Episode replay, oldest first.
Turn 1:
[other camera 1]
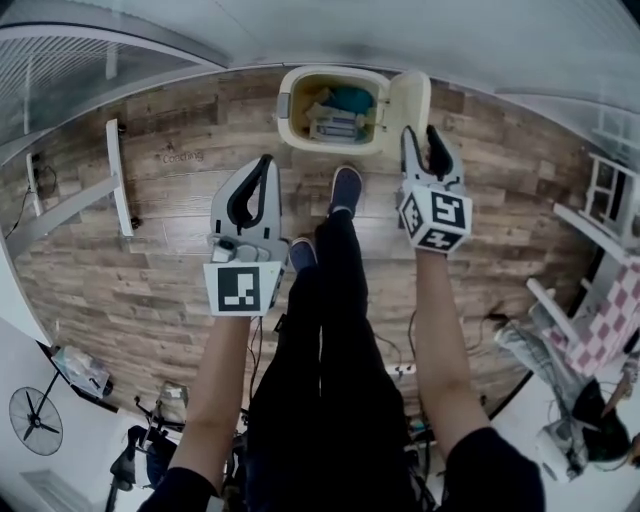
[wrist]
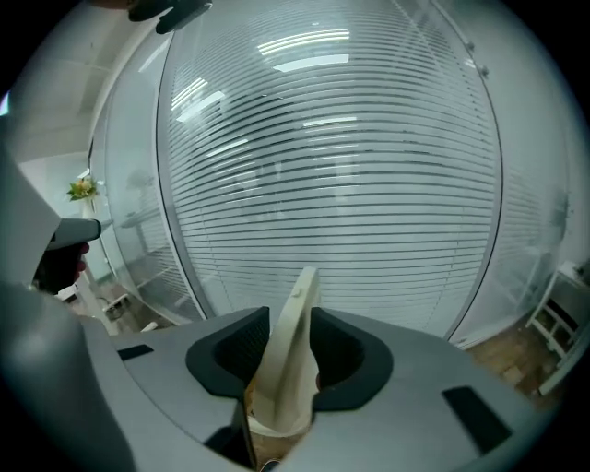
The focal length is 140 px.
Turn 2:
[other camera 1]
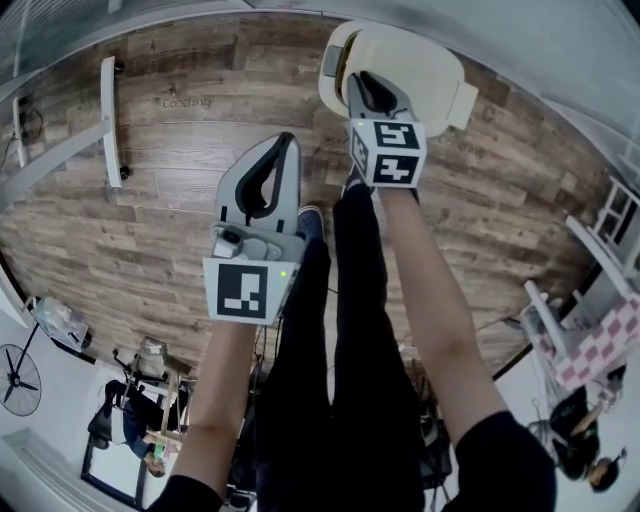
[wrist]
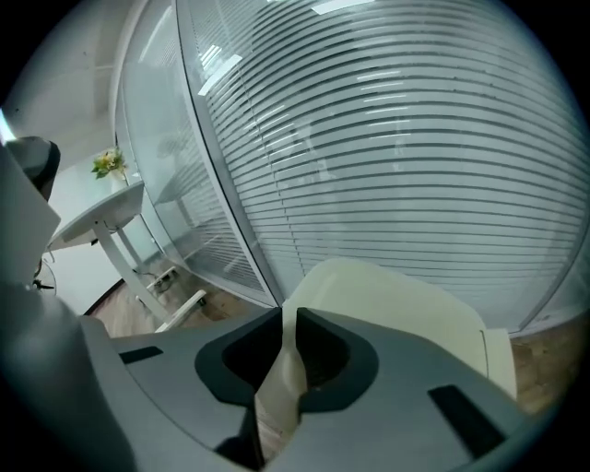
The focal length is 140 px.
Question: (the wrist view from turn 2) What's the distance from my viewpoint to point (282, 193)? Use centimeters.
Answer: 31.1

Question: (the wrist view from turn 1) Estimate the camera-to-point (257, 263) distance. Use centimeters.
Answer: 38.8

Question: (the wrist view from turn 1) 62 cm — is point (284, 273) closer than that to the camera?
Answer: Yep

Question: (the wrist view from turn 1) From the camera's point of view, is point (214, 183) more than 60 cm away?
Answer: Nope

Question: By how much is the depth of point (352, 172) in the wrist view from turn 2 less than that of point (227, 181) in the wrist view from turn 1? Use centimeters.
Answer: 10.5

